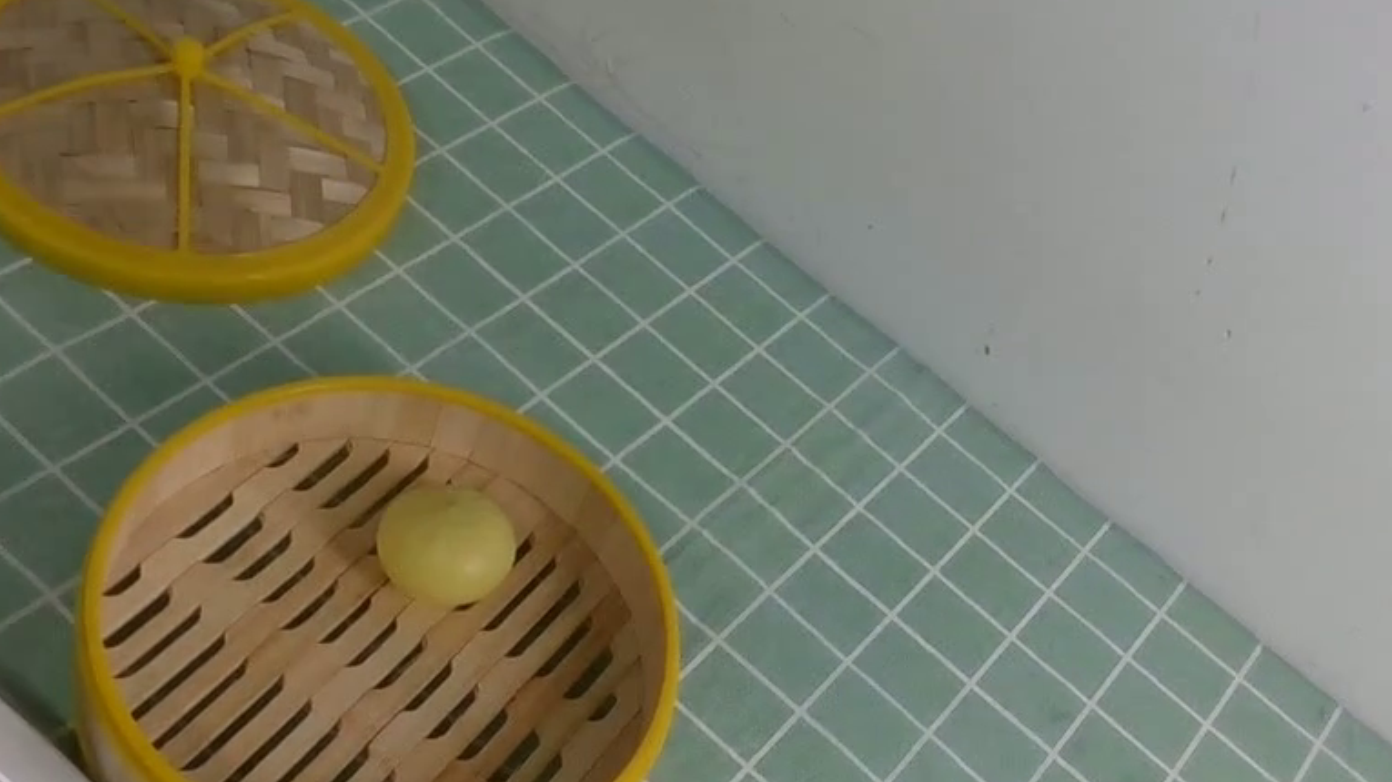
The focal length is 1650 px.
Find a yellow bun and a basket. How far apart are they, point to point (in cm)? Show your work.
Yellow bun: at (443, 539), depth ≈ 64.8 cm
Basket: at (297, 693), depth ≈ 62.8 cm
Offset across the image ≈ 7.8 cm
Depth offset = 64.8 - 62.8 = 2.0 cm
Total distance = sqrt(offset across the image^2 + depth offset^2) = sqrt(7.8^2 + 2.0^2) = 8.1 cm
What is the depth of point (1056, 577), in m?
0.840
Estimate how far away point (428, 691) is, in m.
0.646
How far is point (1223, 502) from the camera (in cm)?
83.0
